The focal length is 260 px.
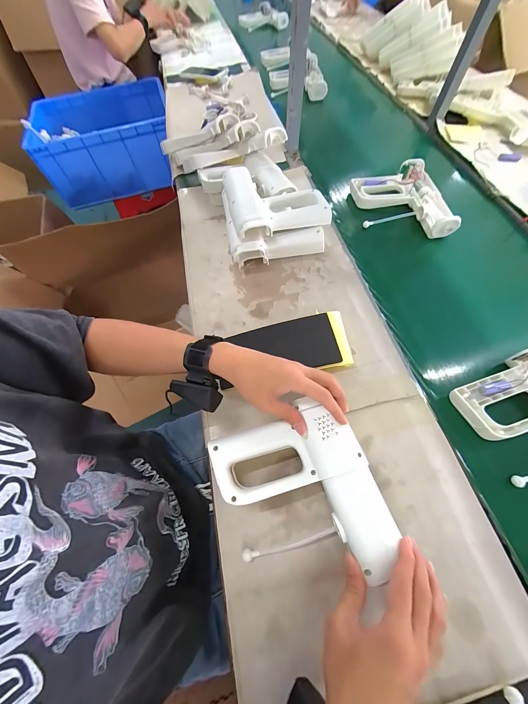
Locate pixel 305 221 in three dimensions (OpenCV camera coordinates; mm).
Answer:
(80, -249, 502)

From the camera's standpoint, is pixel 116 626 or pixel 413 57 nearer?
pixel 116 626

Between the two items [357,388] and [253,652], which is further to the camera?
[357,388]

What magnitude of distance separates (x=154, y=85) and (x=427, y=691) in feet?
5.693

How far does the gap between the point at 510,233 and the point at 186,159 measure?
0.810 meters

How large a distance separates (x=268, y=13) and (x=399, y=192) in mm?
1475

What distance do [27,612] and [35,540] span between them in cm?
4.4

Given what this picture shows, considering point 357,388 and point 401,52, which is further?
point 401,52

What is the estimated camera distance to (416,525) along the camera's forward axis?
33.5 cm

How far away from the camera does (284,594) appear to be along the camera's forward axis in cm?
31.4

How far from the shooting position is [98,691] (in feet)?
0.692

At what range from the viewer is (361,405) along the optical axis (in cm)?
40.8

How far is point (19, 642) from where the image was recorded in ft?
0.575

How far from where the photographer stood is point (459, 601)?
300mm

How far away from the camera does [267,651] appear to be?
290mm

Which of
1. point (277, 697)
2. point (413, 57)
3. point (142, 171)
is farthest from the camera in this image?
point (142, 171)

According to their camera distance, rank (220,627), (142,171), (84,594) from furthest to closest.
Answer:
(142,171), (220,627), (84,594)

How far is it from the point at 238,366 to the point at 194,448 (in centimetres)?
29.6

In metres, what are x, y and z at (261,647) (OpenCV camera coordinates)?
(-0.003, 0.328, 0.292)

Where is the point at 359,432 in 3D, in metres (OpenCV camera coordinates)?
(0.142, 0.118, 0.389)

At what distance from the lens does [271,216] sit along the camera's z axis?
0.500 m

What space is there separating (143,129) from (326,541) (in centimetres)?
134.5

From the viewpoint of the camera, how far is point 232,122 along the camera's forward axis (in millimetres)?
608
